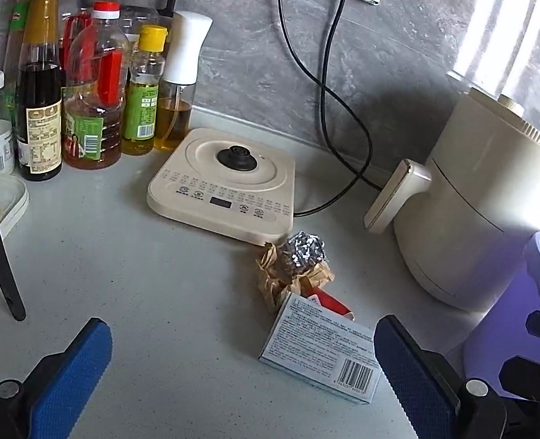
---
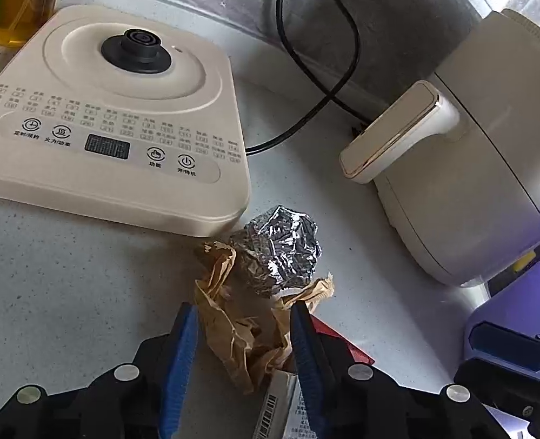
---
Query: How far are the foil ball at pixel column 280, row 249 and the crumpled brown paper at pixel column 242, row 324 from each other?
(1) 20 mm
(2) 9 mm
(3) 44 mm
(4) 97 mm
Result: 3
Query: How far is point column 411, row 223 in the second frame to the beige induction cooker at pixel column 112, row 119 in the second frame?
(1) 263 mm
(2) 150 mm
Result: 1
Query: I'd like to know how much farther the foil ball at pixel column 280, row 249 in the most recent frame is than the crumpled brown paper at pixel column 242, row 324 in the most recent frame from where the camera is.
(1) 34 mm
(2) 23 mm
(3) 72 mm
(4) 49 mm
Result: 2
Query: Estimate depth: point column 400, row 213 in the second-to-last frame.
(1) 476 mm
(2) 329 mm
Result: 1
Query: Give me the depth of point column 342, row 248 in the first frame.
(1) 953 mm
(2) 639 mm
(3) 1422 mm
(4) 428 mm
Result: 4
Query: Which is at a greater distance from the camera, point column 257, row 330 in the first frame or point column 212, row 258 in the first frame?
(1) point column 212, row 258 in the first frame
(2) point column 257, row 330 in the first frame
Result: 1
